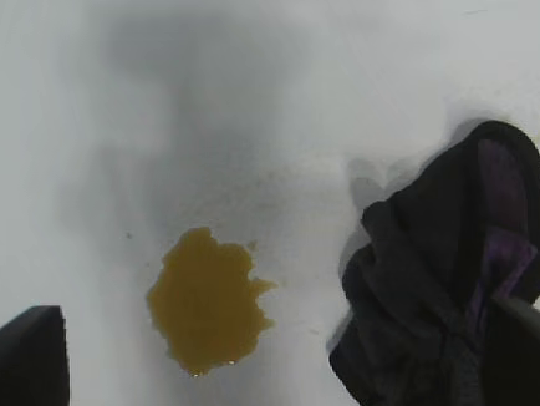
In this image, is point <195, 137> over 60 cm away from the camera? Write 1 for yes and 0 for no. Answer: 0
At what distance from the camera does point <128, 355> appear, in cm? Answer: 31.7 cm.
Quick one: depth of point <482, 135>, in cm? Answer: 23.8 cm.
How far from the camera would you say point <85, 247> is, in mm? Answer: 328 mm.
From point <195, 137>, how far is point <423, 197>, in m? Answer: 0.115 m.
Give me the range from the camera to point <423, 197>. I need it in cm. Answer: 24.3 cm.
